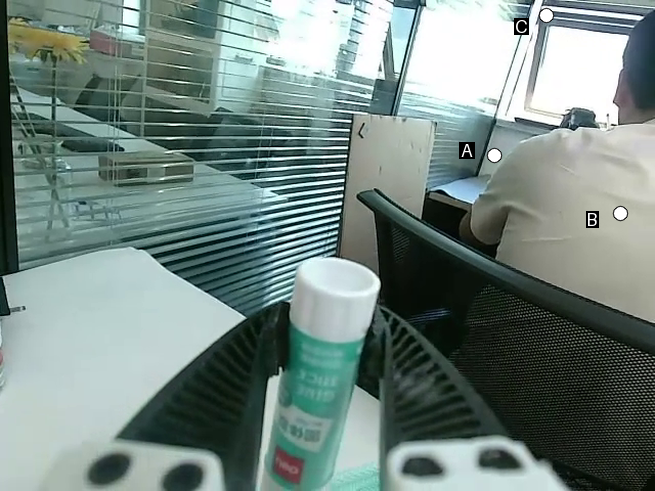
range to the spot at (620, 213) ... 657 mm
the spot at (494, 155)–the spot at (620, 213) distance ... 1310 mm
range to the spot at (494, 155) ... 1903 mm
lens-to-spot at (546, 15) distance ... 1799 mm
